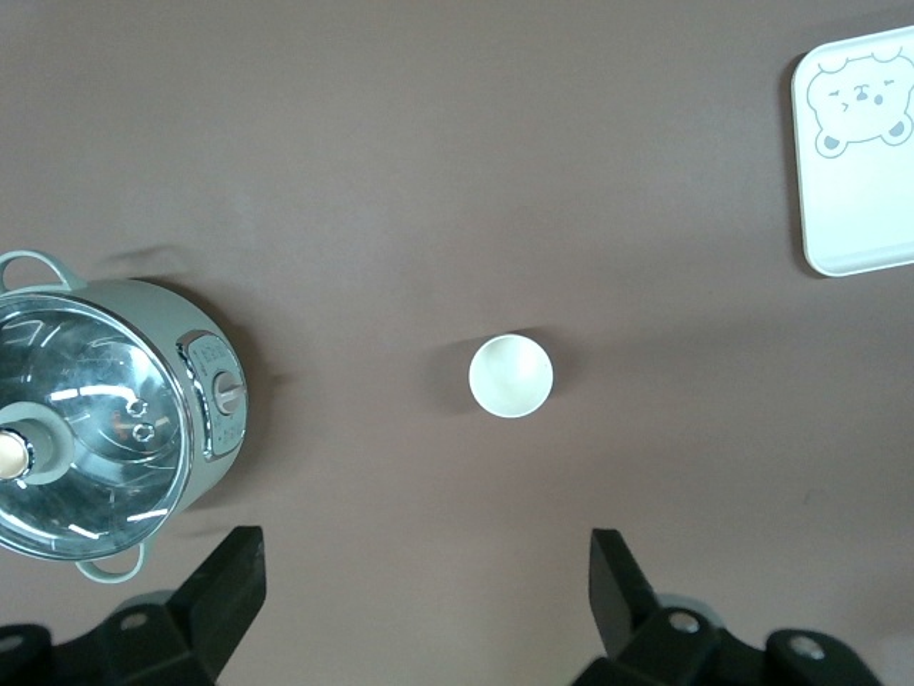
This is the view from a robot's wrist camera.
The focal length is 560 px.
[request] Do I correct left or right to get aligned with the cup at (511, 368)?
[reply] right
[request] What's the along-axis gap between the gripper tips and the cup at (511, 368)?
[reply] 14.0 in
